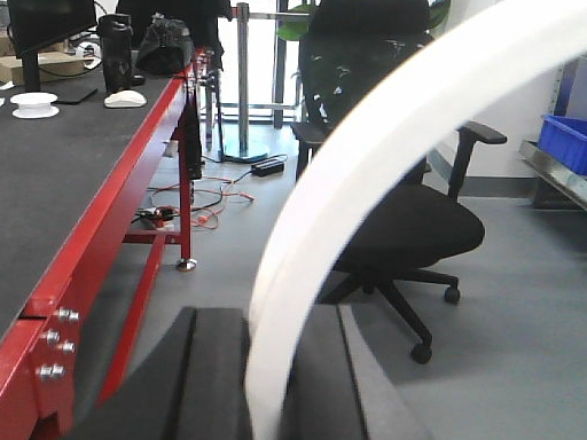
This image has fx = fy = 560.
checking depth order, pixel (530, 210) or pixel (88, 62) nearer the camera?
The closer one is pixel (88, 62).

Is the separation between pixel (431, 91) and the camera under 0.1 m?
Yes

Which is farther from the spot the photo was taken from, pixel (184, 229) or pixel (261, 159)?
I think pixel (261, 159).

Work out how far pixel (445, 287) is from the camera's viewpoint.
Close to 2.11 m.

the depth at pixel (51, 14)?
The depth is 1.29 m.

